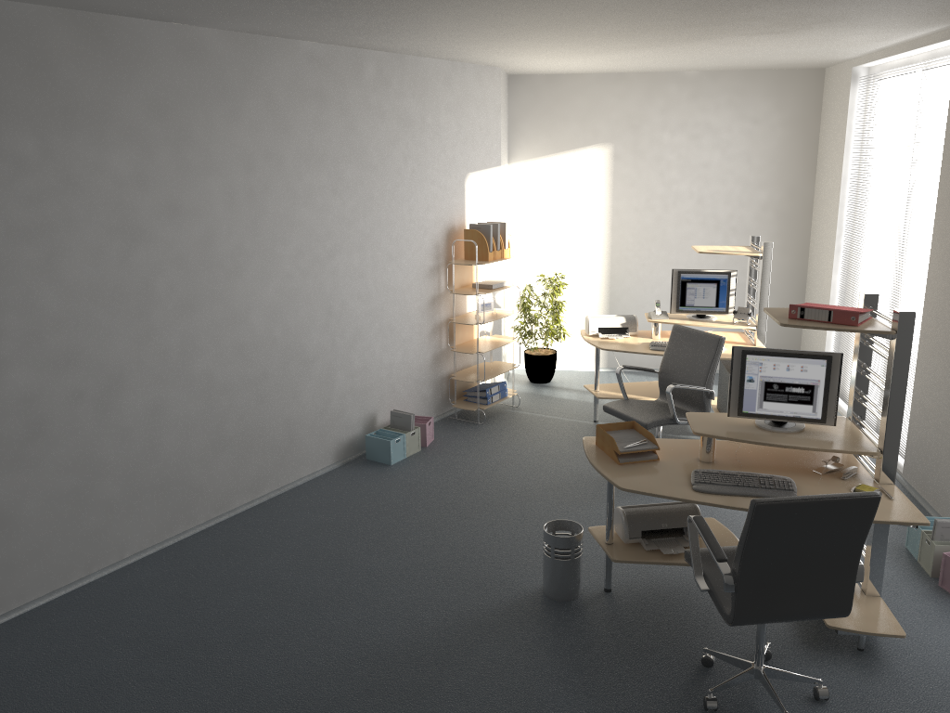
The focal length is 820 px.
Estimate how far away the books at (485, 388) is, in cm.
731.9
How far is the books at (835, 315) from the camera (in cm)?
401.8
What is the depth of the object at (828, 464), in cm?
408.1
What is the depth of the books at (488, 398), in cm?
732.7
